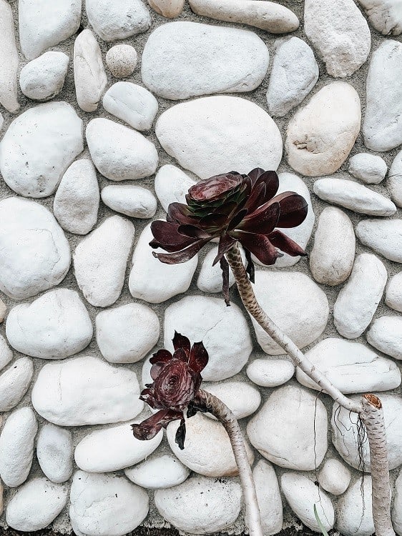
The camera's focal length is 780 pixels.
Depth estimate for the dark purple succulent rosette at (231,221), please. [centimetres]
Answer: The camera is 73.1 centimetres from the dark purple succulent rosette at (231,221).
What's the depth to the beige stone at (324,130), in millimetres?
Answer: Around 926 millimetres.
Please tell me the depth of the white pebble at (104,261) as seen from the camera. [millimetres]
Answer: 952 millimetres from the camera.
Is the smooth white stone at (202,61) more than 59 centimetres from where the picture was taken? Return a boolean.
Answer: true
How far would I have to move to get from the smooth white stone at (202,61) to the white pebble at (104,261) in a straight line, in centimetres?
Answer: Looks like 26.8 centimetres.
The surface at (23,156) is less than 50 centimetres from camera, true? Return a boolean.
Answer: false
